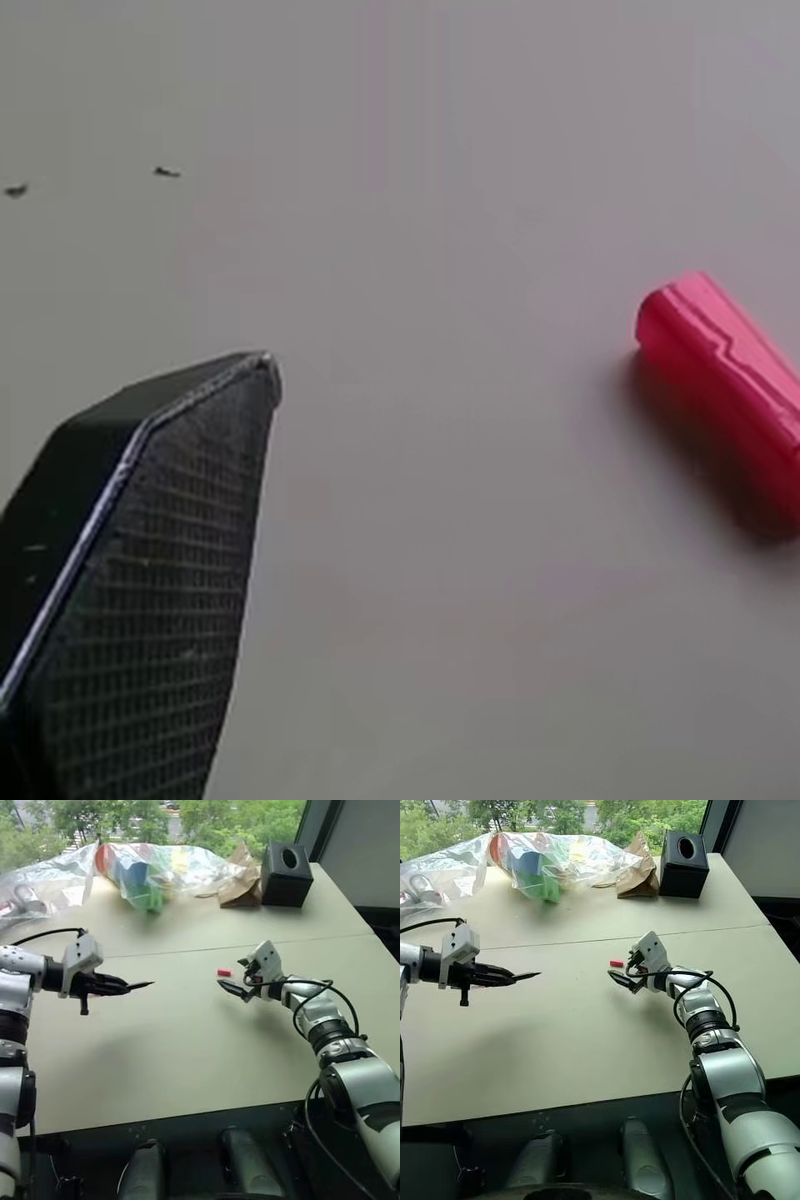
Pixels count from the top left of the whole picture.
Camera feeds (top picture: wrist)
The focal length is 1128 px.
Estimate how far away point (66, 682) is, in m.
0.06
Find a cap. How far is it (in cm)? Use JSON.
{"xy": [750, 402], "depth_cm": 13.2}
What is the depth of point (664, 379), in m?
0.15
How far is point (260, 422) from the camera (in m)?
0.10
